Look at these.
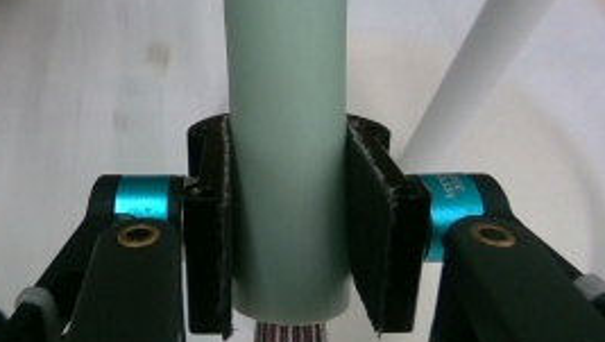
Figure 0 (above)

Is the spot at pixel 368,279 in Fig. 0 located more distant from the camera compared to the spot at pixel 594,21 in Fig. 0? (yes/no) No
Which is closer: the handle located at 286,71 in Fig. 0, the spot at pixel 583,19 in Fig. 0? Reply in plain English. Closer: the handle located at 286,71 in Fig. 0
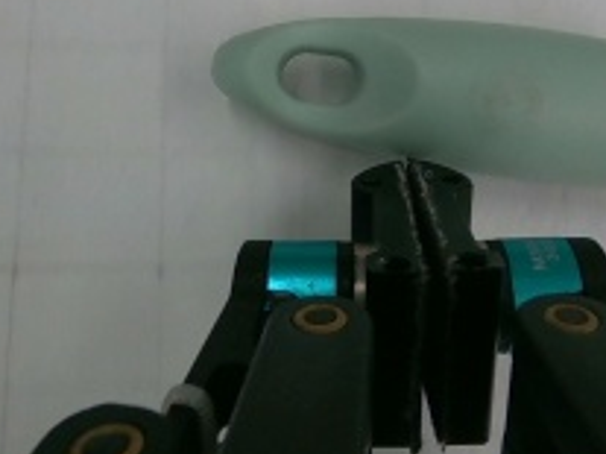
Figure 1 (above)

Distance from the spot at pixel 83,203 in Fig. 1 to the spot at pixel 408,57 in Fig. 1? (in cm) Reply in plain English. Roughly 6.0cm in a straight line.
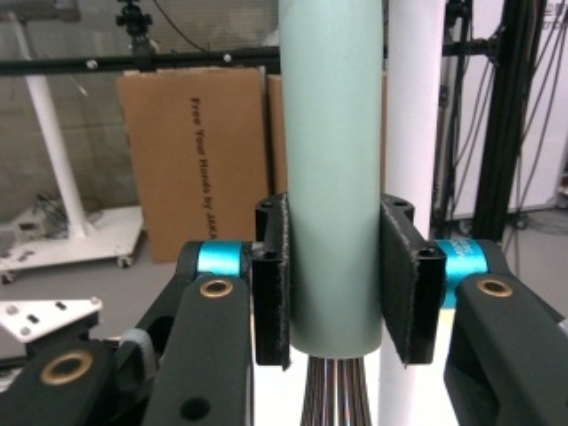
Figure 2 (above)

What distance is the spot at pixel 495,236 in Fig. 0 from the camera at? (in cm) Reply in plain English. Somewhere near 7.3cm.
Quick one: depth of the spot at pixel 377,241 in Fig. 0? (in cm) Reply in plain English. The spot at pixel 377,241 in Fig. 0 sits about 8.1cm away.
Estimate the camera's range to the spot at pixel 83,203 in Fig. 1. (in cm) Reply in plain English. Around 11.1cm.
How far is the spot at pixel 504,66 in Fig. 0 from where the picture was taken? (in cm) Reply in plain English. About 19.2cm from the camera.
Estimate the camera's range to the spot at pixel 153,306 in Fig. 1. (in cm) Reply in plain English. The spot at pixel 153,306 in Fig. 1 sits about 10.9cm away.
